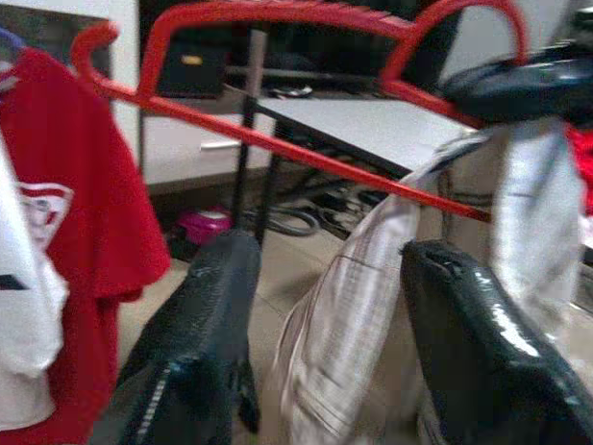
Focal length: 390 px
- Kindly provide the distance between the spot at (441,204) and the spot at (553,240). Answer in cm.
- around 7.8cm
- Which is farther out, the spot at (110,158) or the spot at (89,303)?
- the spot at (89,303)
- Next, the distance between the spot at (448,198) and the spot at (78,203). Answer in cm.
- around 43.5cm
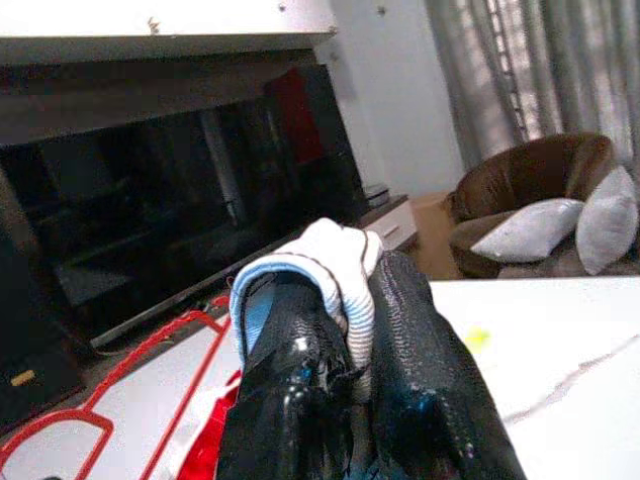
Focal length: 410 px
- Kindly provide the distance between the spot at (306,307) and the waistband at (330,267). Answer in cm.
- around 0.9cm
- Which is farther out, the spot at (548,267) or the spot at (306,307)?
- the spot at (548,267)
- Next, the distance between the spot at (399,319) and the spot at (372,251). Answer in cm.
- around 2.1cm
